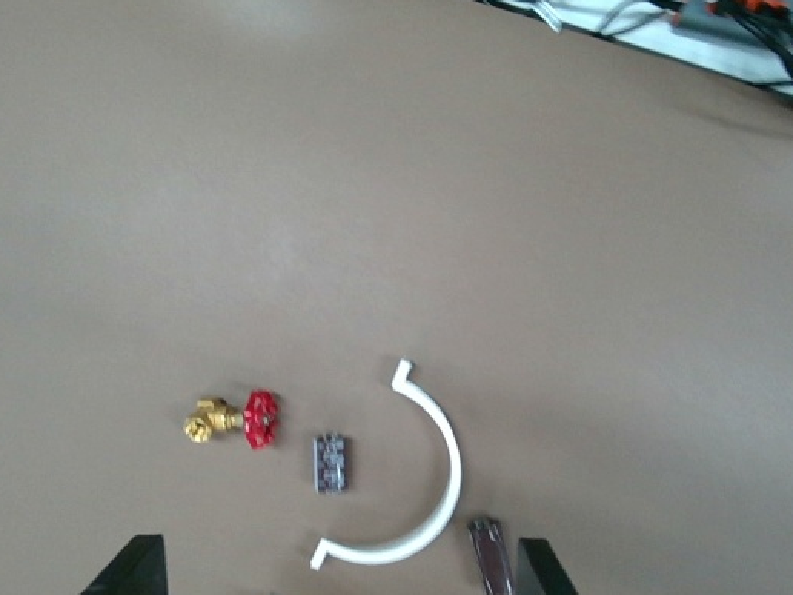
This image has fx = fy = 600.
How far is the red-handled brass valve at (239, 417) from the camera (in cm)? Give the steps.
Physical span ~ 7.2 cm
Opposite edges: (194, 411), (276, 422)
Span in the image = sqrt((276 - 194)**2 + (422 - 411)**2) = 83 px
Distance from the camera = focal length * physical span / span in the image = 600 * 7.2 / 83 = 52.0 cm
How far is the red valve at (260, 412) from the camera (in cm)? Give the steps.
Physical span ~ 4.9 cm
Opposite edges: (258, 389), (263, 446)
Span in the image = sqrt((263 - 258)**2 + (446 - 389)**2) = 57 px
Distance from the camera = focal length * physical span / span in the image = 600 * 4.9 / 57 = 51.6 cm
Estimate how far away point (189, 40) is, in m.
0.54
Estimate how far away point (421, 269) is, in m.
0.53
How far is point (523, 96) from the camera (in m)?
0.52
